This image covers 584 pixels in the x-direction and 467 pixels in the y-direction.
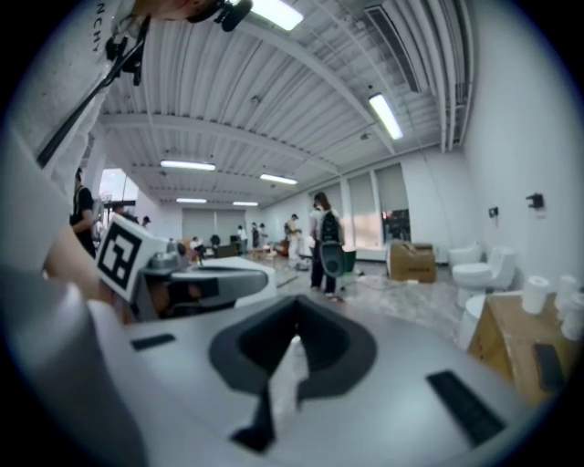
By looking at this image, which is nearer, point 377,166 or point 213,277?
point 213,277

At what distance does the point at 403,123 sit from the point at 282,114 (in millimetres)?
2301

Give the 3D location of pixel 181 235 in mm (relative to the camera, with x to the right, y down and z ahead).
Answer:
(-5215, 275, 5156)

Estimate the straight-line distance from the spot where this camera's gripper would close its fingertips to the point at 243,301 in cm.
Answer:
133.9

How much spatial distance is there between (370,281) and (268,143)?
3257 millimetres

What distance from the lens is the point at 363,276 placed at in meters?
2.49

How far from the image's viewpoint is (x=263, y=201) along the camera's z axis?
5903mm

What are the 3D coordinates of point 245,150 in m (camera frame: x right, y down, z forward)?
(-1.168, -1.842, 2.837)

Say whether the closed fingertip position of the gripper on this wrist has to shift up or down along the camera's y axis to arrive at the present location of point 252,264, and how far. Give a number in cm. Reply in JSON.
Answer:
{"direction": "down", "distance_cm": 43.2}

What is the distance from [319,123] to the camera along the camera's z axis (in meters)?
2.13

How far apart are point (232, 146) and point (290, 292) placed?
318.6 centimetres

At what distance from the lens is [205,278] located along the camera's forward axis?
11.6 cm

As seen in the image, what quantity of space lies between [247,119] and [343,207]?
11.417ft

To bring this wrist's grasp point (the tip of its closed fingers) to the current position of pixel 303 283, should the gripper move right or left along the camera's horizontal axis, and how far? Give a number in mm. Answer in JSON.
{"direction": "right", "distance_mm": 149}

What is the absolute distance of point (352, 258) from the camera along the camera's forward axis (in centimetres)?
280.0

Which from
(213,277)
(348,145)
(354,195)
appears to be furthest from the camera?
(354,195)

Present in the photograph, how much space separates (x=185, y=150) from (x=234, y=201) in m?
3.22

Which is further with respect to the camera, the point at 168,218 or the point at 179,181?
the point at 168,218

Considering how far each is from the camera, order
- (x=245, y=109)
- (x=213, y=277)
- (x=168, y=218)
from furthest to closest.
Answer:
(x=168, y=218) > (x=245, y=109) > (x=213, y=277)

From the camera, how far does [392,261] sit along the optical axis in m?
2.09

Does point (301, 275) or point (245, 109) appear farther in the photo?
point (301, 275)

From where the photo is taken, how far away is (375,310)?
52.22 inches

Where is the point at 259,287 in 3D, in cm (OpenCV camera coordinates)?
(-4.1, 6.5, 14.3)

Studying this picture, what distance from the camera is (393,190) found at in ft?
10.12

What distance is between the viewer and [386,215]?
3306mm

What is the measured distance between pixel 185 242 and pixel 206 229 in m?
1.17

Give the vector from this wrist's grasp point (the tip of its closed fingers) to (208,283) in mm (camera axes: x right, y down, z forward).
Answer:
(-79, 0, 11)
